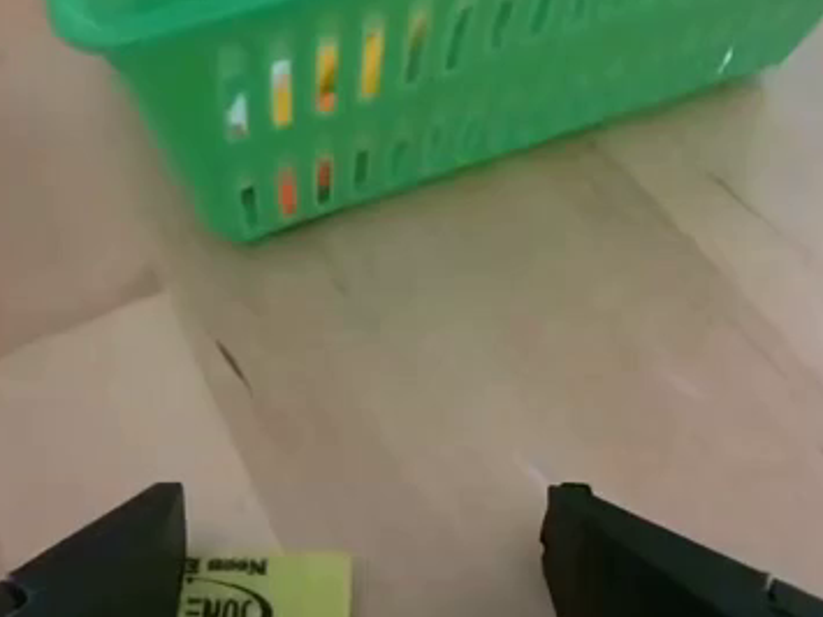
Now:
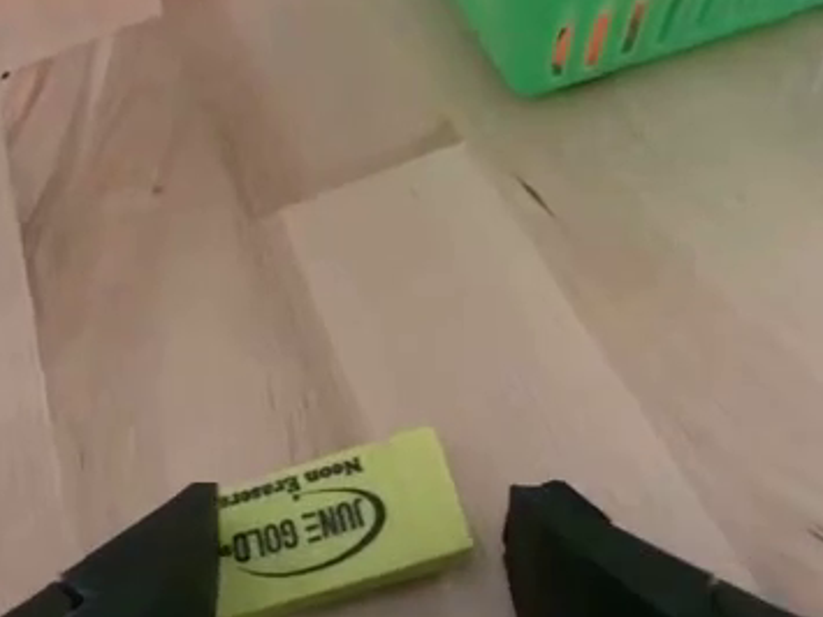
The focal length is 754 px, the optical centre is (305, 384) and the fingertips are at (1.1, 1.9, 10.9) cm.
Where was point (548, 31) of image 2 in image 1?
[229, 192]
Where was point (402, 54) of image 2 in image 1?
[113, 186]
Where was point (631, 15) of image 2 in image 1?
[317, 172]
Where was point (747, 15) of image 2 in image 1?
[443, 164]
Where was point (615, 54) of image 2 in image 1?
[312, 204]
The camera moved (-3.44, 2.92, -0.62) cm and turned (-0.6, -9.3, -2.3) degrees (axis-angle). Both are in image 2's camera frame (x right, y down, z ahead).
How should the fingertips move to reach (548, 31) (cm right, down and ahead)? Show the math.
In image 1: (229, 192)
Lens distortion: small
Without the rotation = (229, 192) rotated by (0.6, 9.3, 2.3) degrees = (360, 184)
Disparity in x = 360 - 548 = -188 px
Pixels from centre = 360 - 305 = 55 px
Depth = (focal length · move right - pixels from centre · move ahead) / disparity = (754 · (-3.44) - 55 · (-0.62)) / (-188) = (-2593.76 - (-34.1)) / (-188) = -2559.66 / (-188) = 13.6 cm
Right of the camera = (x - centre x) · depth / focal length = (548 - 305) · 13.6 / 754 = 4.4 cm
Down from the camera = (y - centre y) · depth / focal length = (31 - 384) · 13.6 / 754 = -6.4 cm
Offset = (right, down, depth) - fingertips = (4.4, -6.4, 13.6) - (1.1, 1.9, 10.9) = (3.3, -8.3, 2.7) cm
If I closed now, would that point be between the fingertips? no
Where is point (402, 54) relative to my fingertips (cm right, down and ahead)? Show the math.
In image 1: (113, 186)
Lens distortion: small
Without the rotation = (113, 186) rotated by (0.6, 9.3, 2.3) degrees = (247, 178)
Disparity in x = 247 - 402 = -155 px
Pixels from centre = 247 - 305 = -58 px
Depth = (focal length · move right - pixels from centre · move ahead) / disparity = (754 · (-3.44) - (-58) · (-0.62)) / (-155) = (-2593.76 - 35.96) / (-155) = -2629.72 / (-155) = 17.0 cm
Right of the camera = (x - centre x) · depth / focal length = (402 - 305) · 17.0 / 754 = 2.2 cm
Down from the camera = (y - centre y) · depth / focal length = (54 - 384) · 17.0 / 754 = -7.4 cm
Offset = (right, down, depth) - fingertips = (2.2, -7.4, 17.0) - (1.1, 1.9, 10.9) = (1.1, -9.3, 6.1) cm
If I closed now, would that point be between the fingertips? no
